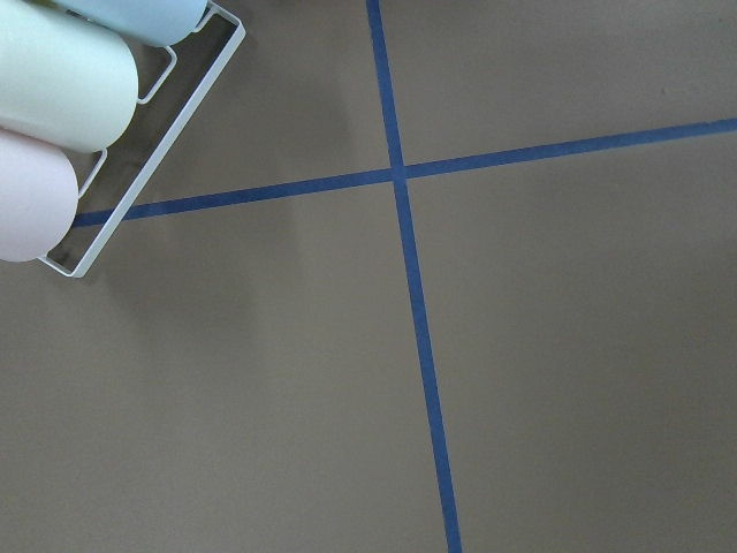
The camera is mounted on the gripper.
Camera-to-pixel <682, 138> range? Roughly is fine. That's 400 mm.
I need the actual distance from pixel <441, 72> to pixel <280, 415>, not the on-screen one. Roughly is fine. Somewhere around 286 mm.
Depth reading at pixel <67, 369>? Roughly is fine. That's 400 mm.
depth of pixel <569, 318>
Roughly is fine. Roughly 394 mm.
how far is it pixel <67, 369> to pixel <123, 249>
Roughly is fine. It's about 99 mm.
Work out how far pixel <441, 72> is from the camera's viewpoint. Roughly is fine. Estimated at 407 mm.
